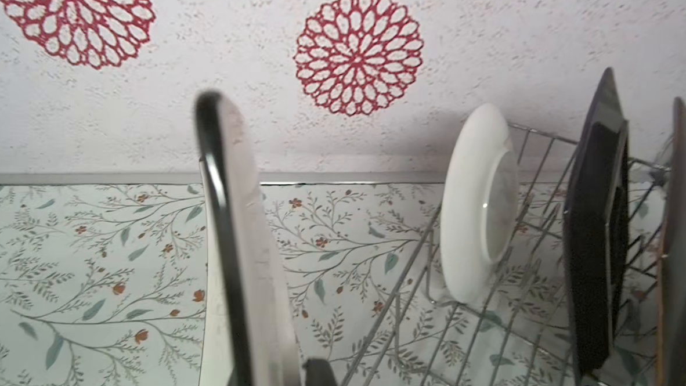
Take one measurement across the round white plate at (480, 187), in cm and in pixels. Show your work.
Actual size: about 18.8 cm
Edge pixels: (467, 303), (492, 105)
Size in the image = sqrt((492 - 467)^2 + (303 - 105)^2) = 200 px
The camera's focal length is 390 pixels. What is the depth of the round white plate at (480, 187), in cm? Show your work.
Depth = focal length * actual size / size in the image = 390 * 18.8 / 200 = 36.7 cm
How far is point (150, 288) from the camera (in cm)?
49.0
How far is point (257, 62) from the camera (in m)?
0.54
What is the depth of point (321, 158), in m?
0.63
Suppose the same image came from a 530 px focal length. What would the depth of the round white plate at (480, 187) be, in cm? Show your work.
Depth = focal length * actual size / size in the image = 530 * 18.8 / 200 = 49.8 cm
